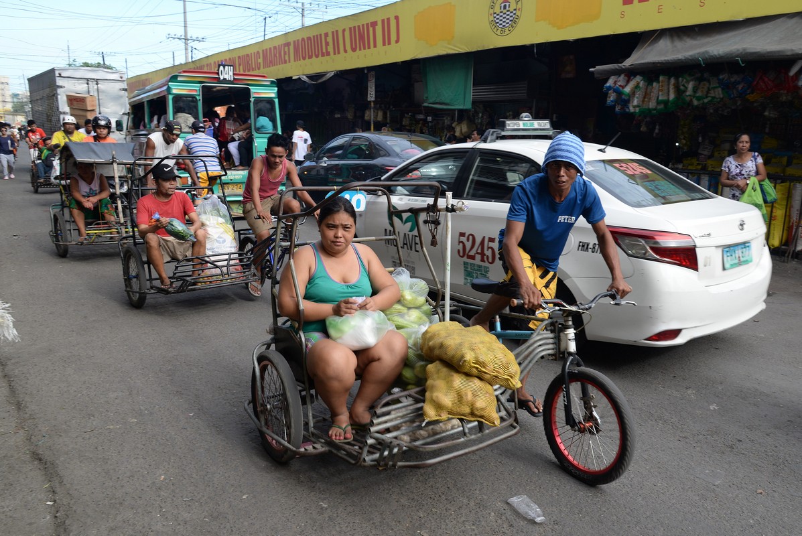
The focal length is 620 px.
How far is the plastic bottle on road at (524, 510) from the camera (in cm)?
306.6
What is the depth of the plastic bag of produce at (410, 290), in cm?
385.5
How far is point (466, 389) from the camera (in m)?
2.855
